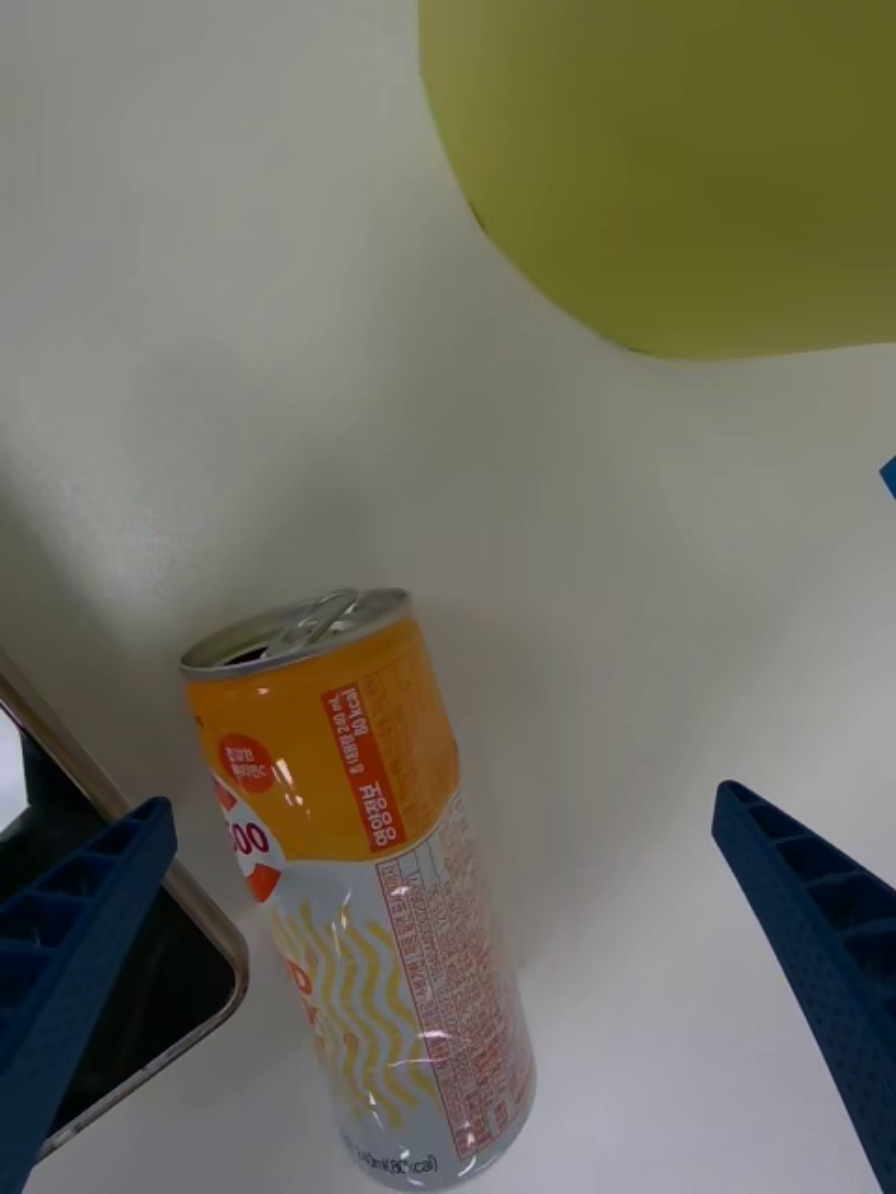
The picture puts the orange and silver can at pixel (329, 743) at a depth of 140 mm.
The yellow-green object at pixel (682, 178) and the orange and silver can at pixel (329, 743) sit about 114 mm from each other.
